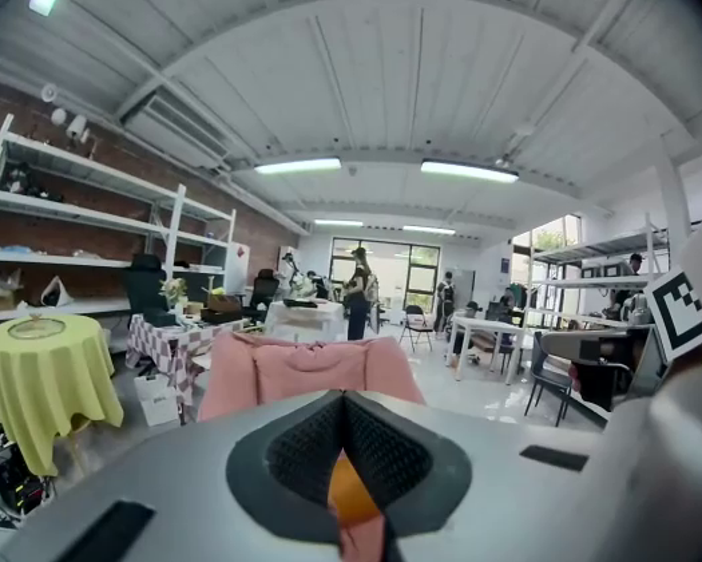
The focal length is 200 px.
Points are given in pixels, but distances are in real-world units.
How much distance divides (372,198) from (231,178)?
280.5 cm

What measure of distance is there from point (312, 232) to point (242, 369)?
490.0 centimetres

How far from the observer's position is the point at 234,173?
2816 mm

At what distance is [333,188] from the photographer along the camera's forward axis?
3.819m

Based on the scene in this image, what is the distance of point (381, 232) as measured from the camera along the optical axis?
4913 millimetres

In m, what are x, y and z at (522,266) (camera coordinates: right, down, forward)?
(4.879, -0.446, 4.862)

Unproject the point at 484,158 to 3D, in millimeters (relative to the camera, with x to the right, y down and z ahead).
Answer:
(1771, -1625, 2209)

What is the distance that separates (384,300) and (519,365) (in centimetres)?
316.9

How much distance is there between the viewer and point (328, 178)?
3439 millimetres

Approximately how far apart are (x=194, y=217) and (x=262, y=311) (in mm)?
1847

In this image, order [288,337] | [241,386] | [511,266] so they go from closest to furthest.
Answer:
[241,386]
[288,337]
[511,266]

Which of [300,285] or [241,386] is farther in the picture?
[300,285]

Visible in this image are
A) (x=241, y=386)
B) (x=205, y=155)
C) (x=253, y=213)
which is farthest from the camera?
(x=253, y=213)

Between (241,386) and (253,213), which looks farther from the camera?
(253,213)

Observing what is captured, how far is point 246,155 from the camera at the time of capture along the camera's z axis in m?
2.609

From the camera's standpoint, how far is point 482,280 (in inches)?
194.62

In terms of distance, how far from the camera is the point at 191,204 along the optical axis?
79.13 inches

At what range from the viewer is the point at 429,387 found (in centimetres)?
210.7

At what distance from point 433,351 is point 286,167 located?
3.783 meters

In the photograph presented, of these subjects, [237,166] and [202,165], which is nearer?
[202,165]

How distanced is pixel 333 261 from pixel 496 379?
159.64 inches

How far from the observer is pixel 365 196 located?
13.271 ft

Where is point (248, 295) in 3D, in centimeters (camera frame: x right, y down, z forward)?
(-185.3, 24.3, 338.0)
